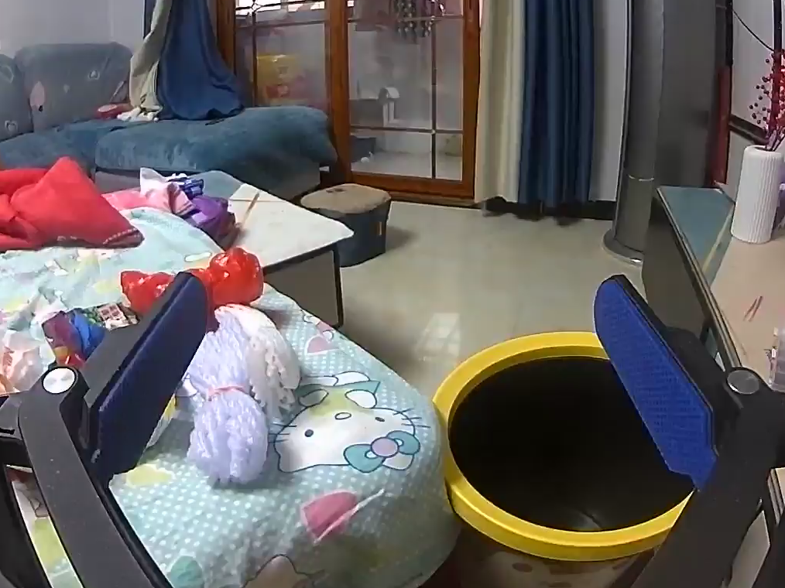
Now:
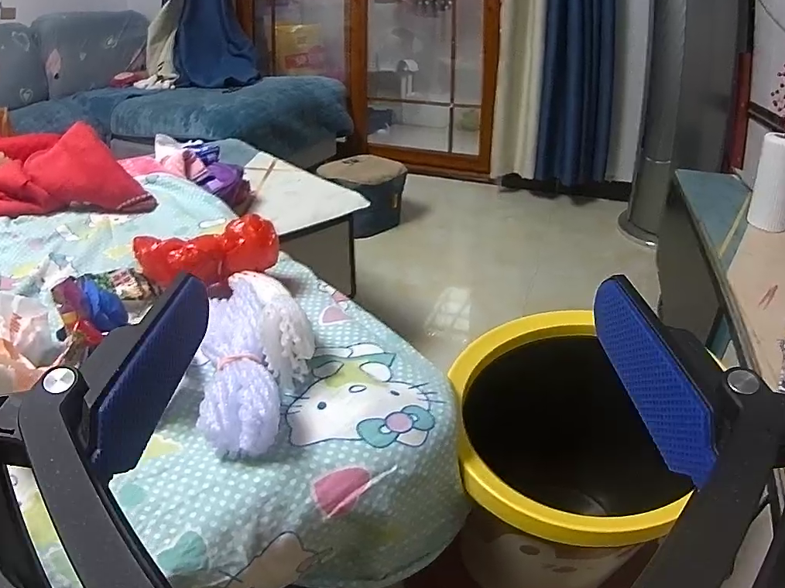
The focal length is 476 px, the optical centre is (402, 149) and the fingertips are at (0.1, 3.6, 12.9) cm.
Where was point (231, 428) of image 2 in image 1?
[221, 457]
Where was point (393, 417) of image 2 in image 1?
[379, 442]
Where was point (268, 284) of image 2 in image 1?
[253, 317]
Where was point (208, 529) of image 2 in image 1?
[202, 554]
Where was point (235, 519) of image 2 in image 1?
[228, 544]
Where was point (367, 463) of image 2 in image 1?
[355, 488]
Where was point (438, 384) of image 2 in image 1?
[423, 410]
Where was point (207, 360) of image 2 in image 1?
[197, 391]
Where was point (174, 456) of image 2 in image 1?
[167, 485]
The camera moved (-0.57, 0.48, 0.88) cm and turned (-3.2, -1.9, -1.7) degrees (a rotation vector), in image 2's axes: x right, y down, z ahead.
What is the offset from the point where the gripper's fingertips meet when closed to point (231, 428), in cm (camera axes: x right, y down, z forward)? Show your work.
Match in image 1: (221, 457)
Lens distortion: too large to triangulate
Depth ≈ 21.2 cm
Right of the camera ≈ -9.2 cm
Down from the camera ≈ 15.1 cm
From the fingertips = (right, down, depth) - fingertips = (-9.2, 15.1, 21.2) - (0.1, 3.6, 12.9) = (-9.3, 11.5, 8.3) cm
Would the fingertips close on that exact spot? no
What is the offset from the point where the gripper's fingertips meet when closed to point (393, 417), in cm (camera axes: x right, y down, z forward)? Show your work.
Match in image 1: (379, 442)
Lens distortion: too large to triangulate
Depth ≈ 26.2 cm
Right of the camera ≈ -0.6 cm
Down from the camera ≈ 16.7 cm
From the fingertips = (right, down, depth) - fingertips = (-0.6, 16.7, 26.2) - (0.1, 3.6, 12.9) = (-0.7, 13.1, 13.3) cm
Would the fingertips close on that exact spot? no
